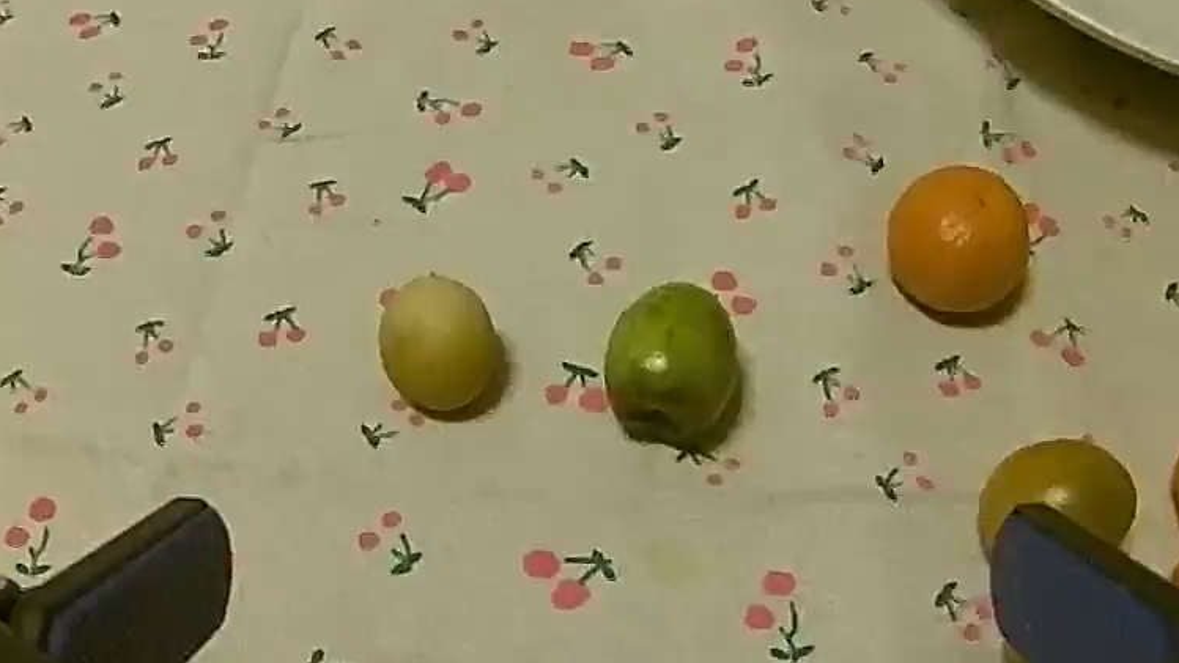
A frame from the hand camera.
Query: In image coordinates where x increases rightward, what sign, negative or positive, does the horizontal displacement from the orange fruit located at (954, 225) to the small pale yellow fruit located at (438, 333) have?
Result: Negative.
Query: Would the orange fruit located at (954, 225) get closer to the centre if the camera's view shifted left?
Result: No.
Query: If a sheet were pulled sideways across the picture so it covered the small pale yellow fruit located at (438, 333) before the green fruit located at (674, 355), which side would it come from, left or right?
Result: Left.
